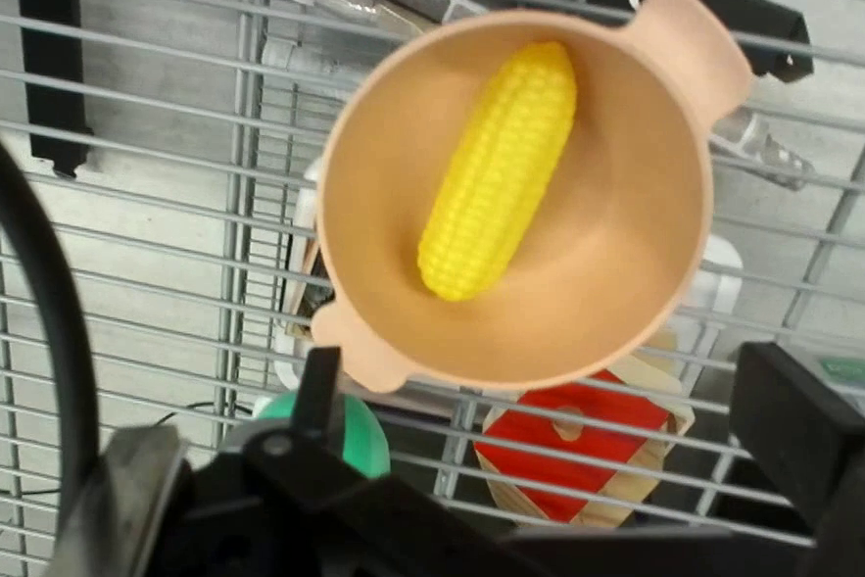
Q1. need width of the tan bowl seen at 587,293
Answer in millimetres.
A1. 119 mm.

